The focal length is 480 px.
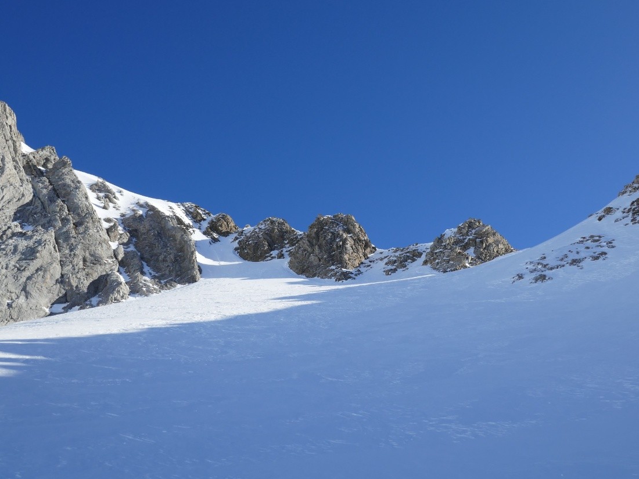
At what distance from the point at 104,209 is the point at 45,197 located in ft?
40.9

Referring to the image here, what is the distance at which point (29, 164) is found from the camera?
48.1 metres

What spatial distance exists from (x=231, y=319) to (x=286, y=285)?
744 inches

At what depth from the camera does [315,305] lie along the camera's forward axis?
2860 cm

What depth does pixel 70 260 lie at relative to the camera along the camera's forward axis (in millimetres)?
42308

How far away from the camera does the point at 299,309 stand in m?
27.9

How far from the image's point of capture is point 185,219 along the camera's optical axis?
6895 cm

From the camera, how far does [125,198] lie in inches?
2449

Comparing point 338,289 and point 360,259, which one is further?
point 360,259

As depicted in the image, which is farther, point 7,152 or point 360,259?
point 360,259

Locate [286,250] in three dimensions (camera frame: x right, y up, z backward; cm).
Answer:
(-408, -147, -6275)

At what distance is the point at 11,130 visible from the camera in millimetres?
46582

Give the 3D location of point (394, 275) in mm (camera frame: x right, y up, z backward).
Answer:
(8093, -3903, -51514)

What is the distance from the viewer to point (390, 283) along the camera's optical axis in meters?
33.8

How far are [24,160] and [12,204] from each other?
692cm

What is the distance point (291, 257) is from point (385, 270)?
1184cm

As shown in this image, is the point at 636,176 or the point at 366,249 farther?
the point at 366,249

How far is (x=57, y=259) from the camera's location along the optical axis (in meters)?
41.3

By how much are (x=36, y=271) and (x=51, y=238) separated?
3.22 meters

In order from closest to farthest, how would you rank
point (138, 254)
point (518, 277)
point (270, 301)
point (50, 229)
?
point (518, 277) → point (270, 301) → point (50, 229) → point (138, 254)

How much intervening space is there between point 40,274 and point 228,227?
1290 inches

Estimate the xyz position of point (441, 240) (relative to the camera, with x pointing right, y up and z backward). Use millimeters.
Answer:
(13700, -88, -53358)

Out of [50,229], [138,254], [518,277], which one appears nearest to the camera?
[518,277]
